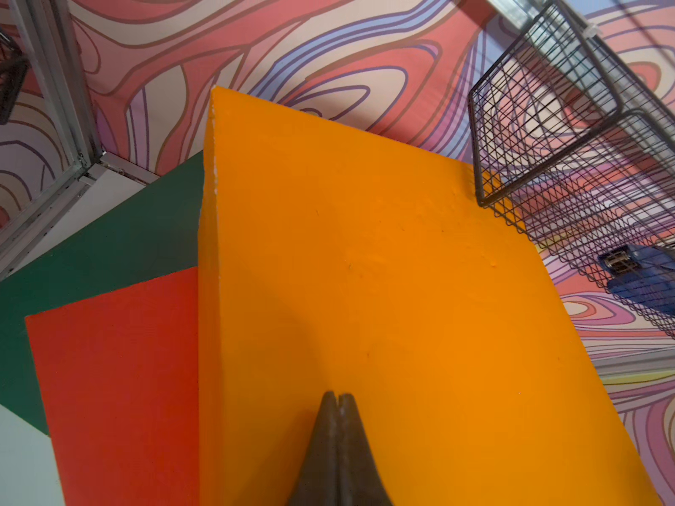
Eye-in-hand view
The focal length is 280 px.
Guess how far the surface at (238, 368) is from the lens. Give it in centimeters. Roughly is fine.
Somewhere near 9 cm.
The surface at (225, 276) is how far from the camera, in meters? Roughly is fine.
I'd say 0.10 m.
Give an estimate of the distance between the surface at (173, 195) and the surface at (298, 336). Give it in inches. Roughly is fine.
Looks like 13 in.
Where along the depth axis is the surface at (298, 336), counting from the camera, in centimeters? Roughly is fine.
It's 11 cm away.
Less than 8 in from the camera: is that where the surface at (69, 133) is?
nope
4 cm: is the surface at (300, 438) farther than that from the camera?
yep
